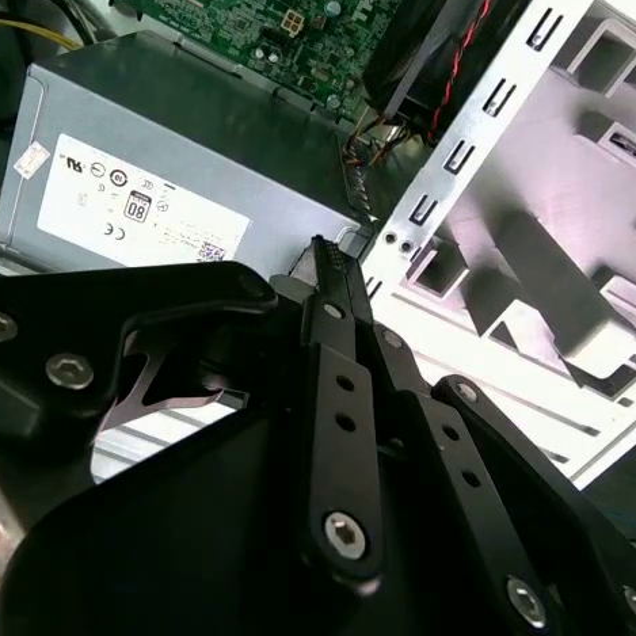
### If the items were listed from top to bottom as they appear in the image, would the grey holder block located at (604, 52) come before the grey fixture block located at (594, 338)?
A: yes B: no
A

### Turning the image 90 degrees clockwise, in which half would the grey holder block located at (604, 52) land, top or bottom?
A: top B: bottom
B

